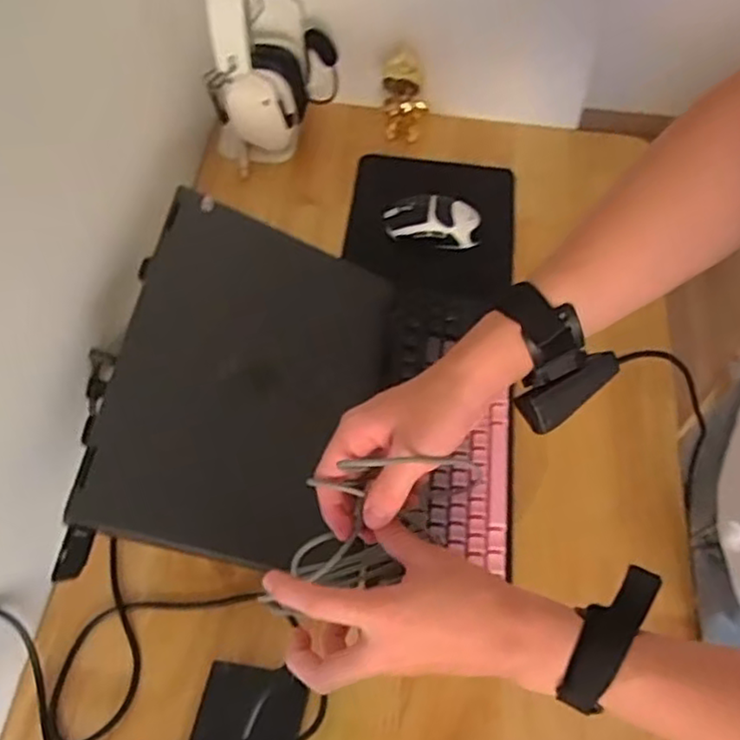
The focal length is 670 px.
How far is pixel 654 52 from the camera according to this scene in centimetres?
108.0

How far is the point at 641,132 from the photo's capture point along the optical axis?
1.013 m

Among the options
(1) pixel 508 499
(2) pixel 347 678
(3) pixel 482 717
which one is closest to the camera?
(2) pixel 347 678

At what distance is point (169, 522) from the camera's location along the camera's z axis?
68.6 centimetres

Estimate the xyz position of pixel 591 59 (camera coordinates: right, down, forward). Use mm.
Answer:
(324, -437, 1042)

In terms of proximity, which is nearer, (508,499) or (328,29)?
(508,499)

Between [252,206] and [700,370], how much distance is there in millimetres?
865

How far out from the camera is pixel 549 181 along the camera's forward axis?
38.06 inches

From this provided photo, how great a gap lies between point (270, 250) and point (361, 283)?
0.105 m

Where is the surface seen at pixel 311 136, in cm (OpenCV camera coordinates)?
(-7.8, -31.7, 103.1)

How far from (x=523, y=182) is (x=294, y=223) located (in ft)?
1.042

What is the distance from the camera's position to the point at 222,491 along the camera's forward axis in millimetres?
714

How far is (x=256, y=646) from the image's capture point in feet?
1.925

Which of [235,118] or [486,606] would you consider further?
[235,118]

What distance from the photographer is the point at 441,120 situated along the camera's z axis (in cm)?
102.2

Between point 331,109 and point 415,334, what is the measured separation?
43.9cm

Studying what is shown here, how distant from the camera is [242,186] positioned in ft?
3.141

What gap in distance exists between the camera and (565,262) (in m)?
0.417

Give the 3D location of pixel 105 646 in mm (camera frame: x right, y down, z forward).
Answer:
(-235, 248, 587)

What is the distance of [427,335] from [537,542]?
25.3cm

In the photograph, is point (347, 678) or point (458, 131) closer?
point (347, 678)

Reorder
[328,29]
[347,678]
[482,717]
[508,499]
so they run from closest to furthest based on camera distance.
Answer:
[347,678] → [482,717] → [508,499] → [328,29]
